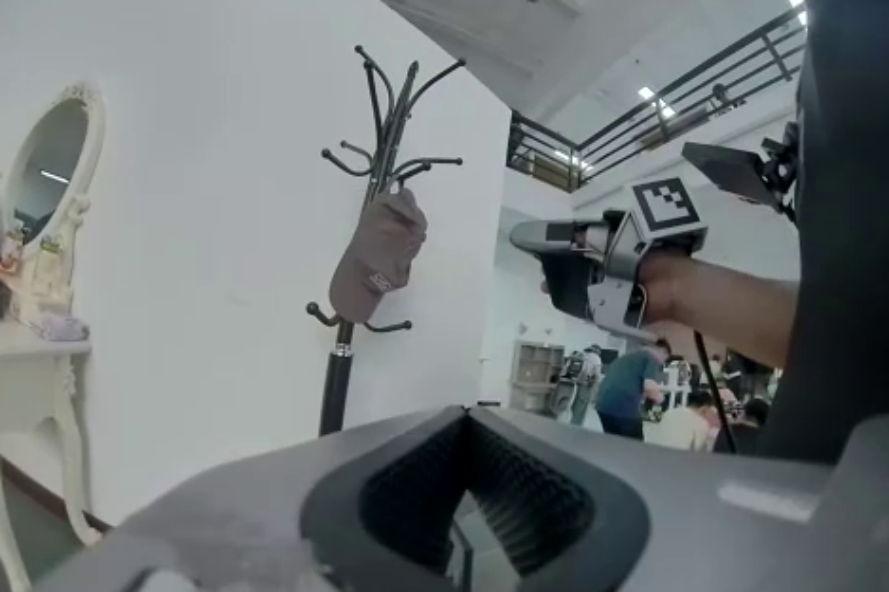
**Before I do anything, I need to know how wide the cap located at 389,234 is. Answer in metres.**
~0.12 metres

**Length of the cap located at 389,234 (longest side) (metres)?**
~0.27 metres

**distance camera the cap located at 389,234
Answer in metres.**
~0.51 metres

